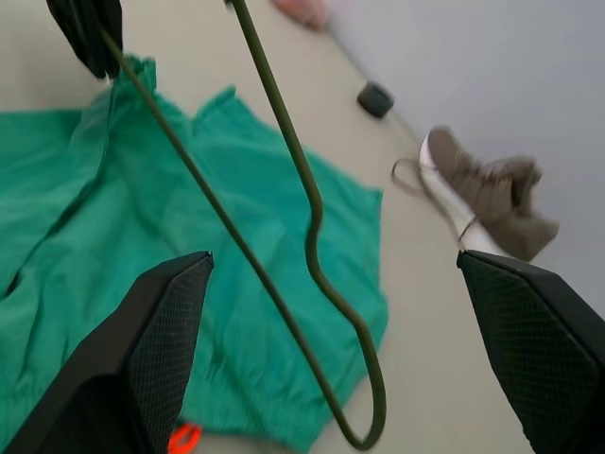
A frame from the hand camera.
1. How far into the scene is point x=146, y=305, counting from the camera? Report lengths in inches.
About 2.7 inches.
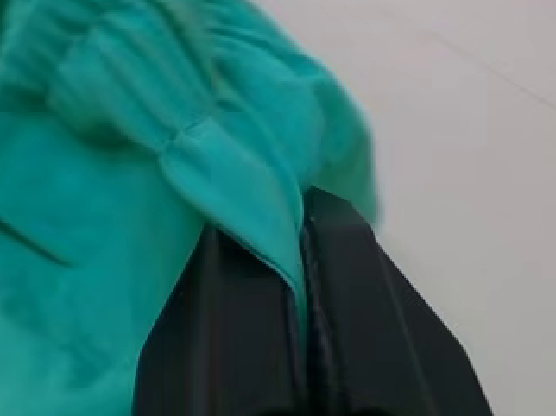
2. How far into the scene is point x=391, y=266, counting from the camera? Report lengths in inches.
About 2.9 inches.
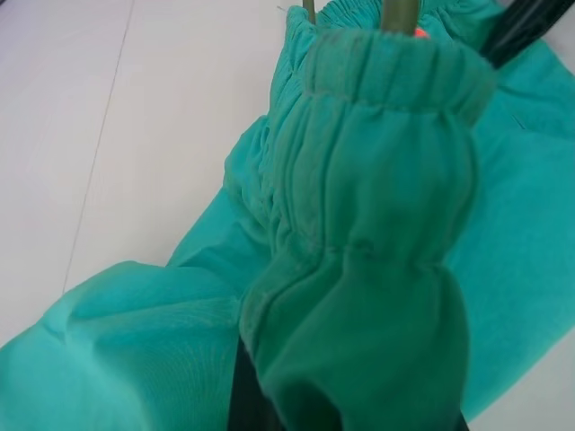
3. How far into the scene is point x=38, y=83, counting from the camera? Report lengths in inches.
About 14.7 inches.
